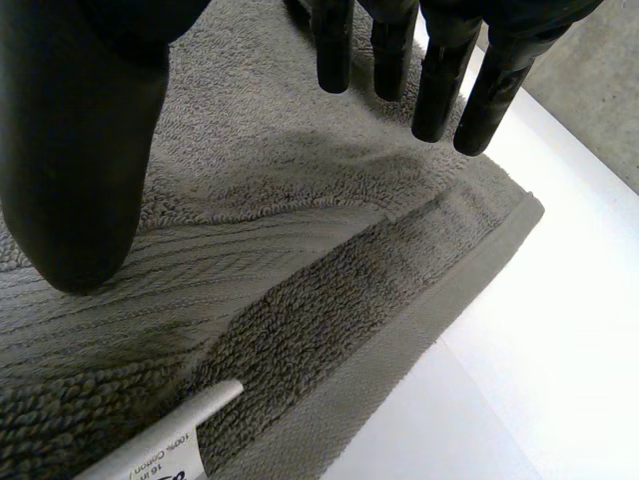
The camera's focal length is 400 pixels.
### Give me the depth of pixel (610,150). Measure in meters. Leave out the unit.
0.552

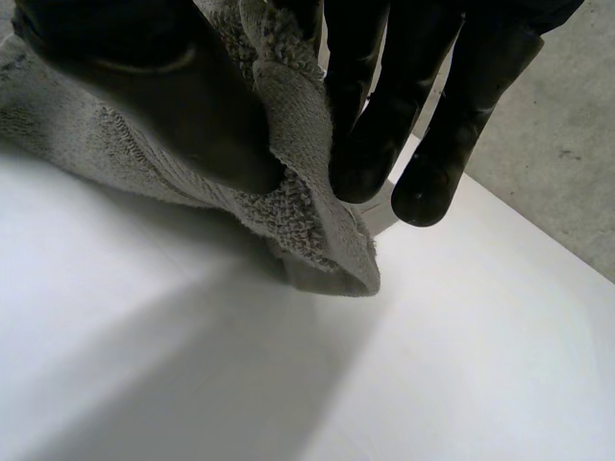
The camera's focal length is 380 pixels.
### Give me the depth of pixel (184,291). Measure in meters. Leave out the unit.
0.183

